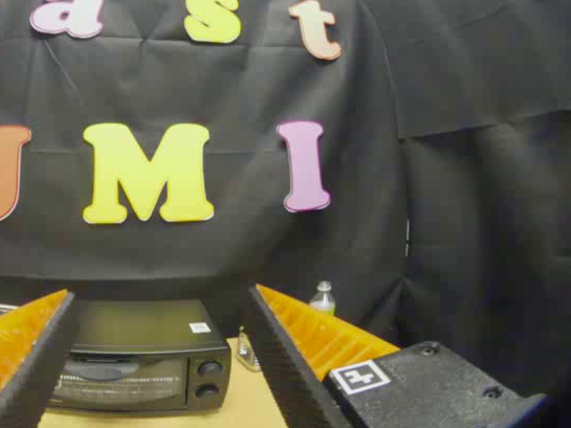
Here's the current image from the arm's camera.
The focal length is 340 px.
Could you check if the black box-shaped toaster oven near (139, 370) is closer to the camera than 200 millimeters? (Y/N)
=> N
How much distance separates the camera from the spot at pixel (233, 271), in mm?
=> 923 millimeters.
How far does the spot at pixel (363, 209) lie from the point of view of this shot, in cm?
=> Roughly 113.9 centimeters.
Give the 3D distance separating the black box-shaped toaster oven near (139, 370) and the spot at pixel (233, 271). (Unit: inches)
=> Around 20.1 inches.
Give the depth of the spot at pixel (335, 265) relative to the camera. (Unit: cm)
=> It's roughly 110.4 centimeters from the lens.
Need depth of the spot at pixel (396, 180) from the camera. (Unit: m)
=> Roughly 1.189 meters.
